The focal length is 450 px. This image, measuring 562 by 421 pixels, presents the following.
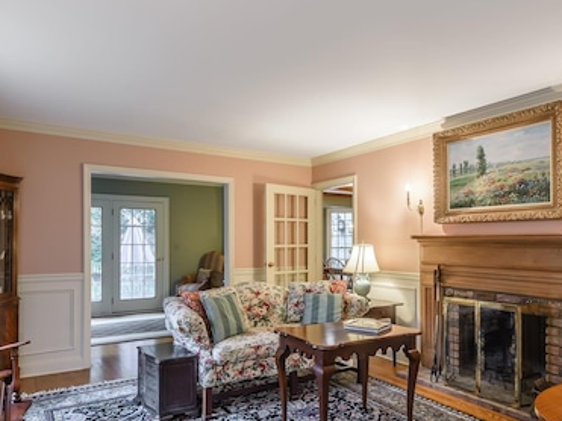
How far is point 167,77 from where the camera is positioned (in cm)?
339

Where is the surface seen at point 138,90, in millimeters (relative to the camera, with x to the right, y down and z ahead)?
(-1082, -905, 3652)

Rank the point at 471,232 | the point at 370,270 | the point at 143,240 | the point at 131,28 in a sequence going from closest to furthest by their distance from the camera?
the point at 131,28
the point at 471,232
the point at 370,270
the point at 143,240

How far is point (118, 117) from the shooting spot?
4.41 meters

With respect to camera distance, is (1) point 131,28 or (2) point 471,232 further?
(2) point 471,232

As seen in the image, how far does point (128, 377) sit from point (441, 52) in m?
3.79

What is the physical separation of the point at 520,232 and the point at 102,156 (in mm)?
4169

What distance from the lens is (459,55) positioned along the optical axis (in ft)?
9.59

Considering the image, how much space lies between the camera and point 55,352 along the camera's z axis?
453 centimetres

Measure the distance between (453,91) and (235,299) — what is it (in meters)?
2.44

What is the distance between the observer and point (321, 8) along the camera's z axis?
7.91ft

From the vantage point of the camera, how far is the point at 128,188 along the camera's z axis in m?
8.48

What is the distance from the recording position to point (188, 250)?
8.87 m

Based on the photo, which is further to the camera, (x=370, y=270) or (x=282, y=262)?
(x=282, y=262)

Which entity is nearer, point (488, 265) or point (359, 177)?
point (488, 265)

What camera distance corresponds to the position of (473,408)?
10.8 ft

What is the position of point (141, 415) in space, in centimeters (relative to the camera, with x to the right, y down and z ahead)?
(-101, 150, 322)

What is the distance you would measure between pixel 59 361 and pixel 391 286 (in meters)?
3.52

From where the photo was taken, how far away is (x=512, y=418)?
3056 mm

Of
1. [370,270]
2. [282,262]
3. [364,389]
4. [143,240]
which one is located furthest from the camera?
[143,240]

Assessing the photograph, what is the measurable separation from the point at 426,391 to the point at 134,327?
4700mm

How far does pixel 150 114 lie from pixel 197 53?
148 centimetres

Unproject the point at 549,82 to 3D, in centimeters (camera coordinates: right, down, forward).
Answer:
(200, -94, 338)
